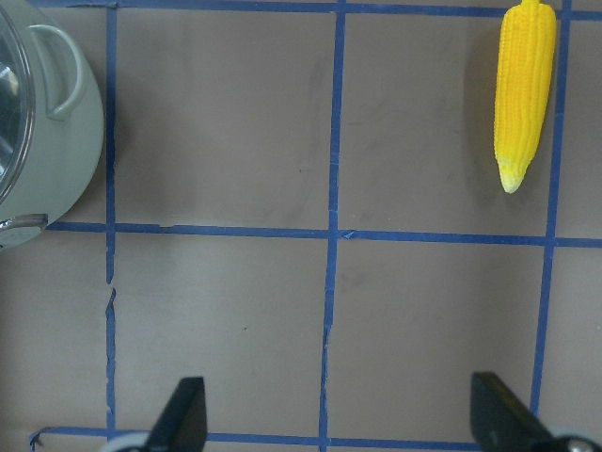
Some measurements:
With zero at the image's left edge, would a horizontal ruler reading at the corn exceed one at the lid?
Yes
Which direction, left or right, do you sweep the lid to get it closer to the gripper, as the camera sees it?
Right
